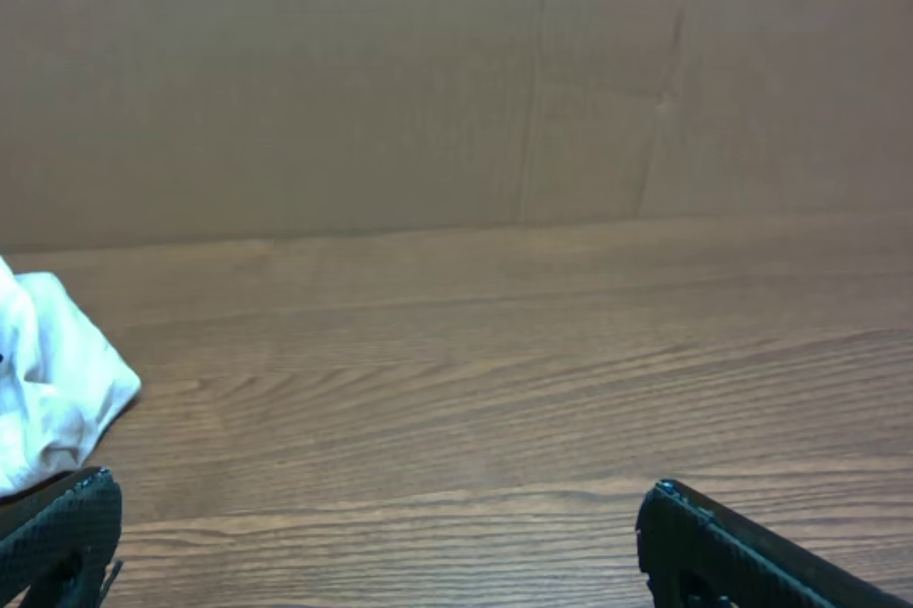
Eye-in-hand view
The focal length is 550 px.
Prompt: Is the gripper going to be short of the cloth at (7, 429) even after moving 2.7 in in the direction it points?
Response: yes

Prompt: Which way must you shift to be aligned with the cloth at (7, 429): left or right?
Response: left

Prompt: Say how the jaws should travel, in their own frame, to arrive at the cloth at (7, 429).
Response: left by 7.9 in, then down by 4.5 in, then forward by 6.3 in

